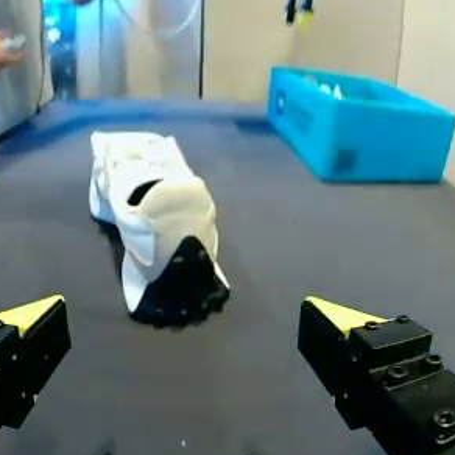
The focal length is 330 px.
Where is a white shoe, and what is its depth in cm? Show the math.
Location: (130, 204)
Endpoints: (118, 230), (215, 215)
Apparent size = √((215 − 118)² + (230 − 215)²) = 98 px
Real size ≈ 7.8 cm
Distance from the camera = focal length × real size / apparent size = 330 × 7.8 / 98 = 26.3 cm
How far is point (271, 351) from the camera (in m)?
0.236
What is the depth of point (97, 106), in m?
0.932
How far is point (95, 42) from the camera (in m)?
2.054
